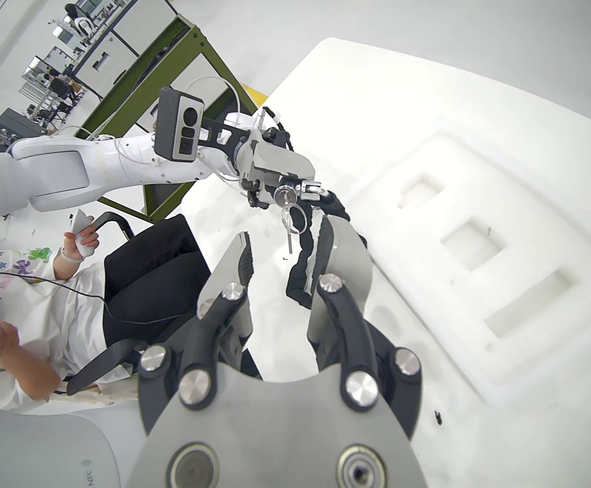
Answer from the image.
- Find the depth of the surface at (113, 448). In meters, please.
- Somewhere near 0.256 m.
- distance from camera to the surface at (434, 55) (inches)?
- Its depth is about 43.5 in.
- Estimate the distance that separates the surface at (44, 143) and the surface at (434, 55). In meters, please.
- Somewhere around 1.659 m.
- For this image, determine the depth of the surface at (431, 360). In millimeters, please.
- Somewhere near 263 mm.
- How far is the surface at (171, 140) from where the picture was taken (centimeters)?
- 22.6 cm.
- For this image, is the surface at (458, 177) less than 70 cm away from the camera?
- Yes.
